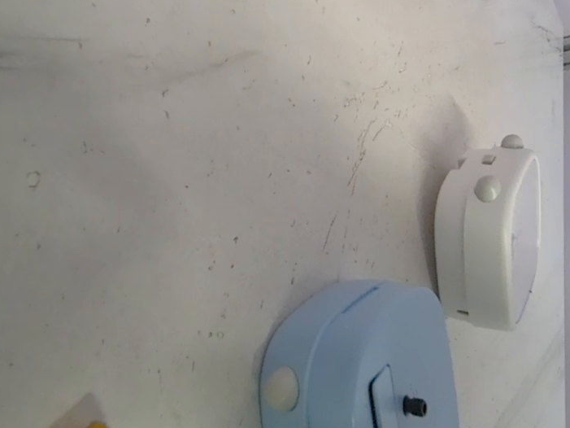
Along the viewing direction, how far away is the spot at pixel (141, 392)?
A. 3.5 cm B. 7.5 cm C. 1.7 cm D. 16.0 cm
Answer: D. 16.0 cm
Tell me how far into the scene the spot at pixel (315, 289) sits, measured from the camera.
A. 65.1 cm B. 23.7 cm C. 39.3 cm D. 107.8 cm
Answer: B. 23.7 cm
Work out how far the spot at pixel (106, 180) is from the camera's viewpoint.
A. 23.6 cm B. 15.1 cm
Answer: B. 15.1 cm
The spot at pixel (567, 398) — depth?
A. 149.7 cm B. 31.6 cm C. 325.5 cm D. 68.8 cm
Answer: D. 68.8 cm
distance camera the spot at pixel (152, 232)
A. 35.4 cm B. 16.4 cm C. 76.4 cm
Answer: B. 16.4 cm
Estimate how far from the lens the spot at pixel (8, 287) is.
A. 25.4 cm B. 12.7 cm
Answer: B. 12.7 cm
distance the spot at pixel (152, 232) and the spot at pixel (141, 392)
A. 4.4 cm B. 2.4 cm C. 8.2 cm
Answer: A. 4.4 cm
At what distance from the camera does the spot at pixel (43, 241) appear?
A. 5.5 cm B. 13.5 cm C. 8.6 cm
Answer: B. 13.5 cm
